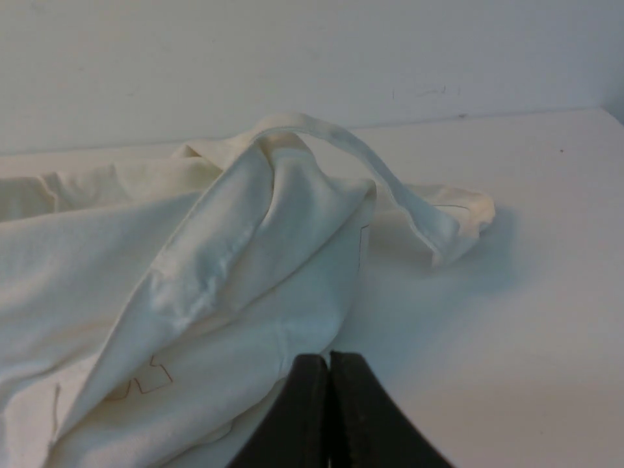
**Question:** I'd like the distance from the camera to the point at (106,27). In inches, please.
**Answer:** It's roughly 19.4 inches from the lens.

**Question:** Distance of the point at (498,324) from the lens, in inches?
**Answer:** 13.2 inches from the camera.

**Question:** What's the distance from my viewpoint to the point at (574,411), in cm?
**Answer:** It's about 9.8 centimeters away.

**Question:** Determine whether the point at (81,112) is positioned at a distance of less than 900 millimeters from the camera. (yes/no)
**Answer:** yes

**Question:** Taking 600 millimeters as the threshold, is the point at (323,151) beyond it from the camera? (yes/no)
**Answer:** no

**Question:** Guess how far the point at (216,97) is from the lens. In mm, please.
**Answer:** It's about 540 millimeters away.

